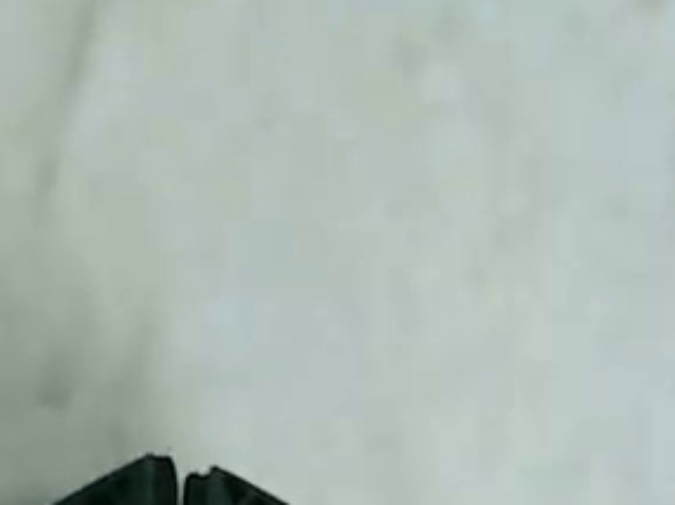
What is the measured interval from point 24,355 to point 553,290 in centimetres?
8.6

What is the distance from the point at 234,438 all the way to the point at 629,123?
0.280 ft

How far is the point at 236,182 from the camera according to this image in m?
0.166

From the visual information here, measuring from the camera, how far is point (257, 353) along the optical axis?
162 millimetres

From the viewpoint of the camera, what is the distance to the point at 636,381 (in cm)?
18.2

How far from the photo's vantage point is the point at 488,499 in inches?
6.78

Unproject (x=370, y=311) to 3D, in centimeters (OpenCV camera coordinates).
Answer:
(0.5, 0.9, 16.9)

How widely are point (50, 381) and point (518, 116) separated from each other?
8.8 cm

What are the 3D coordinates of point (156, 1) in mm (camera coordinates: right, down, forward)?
(-28, -39, 167)

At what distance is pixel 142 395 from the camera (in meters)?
0.156

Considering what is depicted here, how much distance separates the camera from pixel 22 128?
0.515ft

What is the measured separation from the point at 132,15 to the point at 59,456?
0.069m

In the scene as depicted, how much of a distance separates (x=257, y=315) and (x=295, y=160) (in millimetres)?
26

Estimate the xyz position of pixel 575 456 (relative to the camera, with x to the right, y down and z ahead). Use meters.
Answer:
(0.039, 0.034, 0.178)

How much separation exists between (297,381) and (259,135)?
0.129 ft

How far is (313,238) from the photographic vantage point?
0.168m

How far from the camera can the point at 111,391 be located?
0.508 feet

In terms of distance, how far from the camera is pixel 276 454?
160mm
